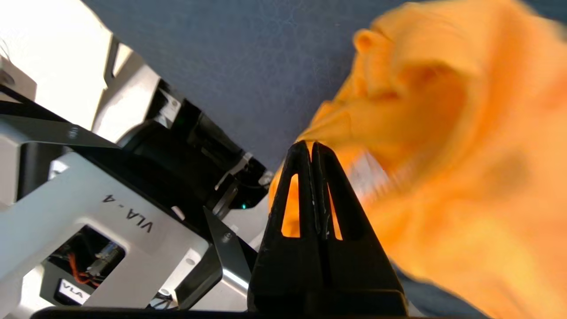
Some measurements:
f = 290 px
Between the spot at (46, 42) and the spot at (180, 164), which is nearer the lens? Going with the spot at (180, 164).
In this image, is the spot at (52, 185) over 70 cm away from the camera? No.
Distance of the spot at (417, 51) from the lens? It's 11.7 cm away.
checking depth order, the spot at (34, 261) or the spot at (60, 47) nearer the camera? The spot at (34, 261), by the look of it.
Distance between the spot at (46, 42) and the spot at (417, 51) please Just about 130.3 cm.
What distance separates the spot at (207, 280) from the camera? Roughly 35.3 cm from the viewpoint.
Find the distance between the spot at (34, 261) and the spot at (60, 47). Somewhere around 103.8 cm.
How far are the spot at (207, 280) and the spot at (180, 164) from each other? Roughly 16.9 cm in a straight line.
